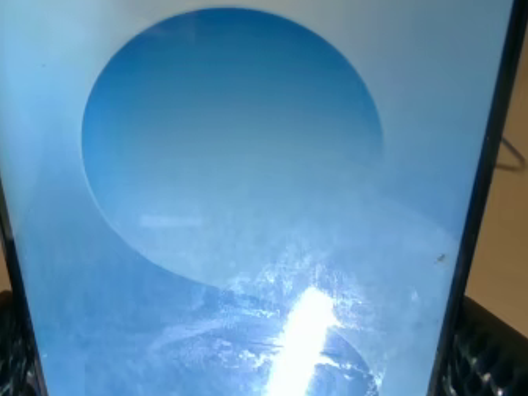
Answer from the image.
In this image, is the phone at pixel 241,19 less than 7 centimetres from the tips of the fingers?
yes

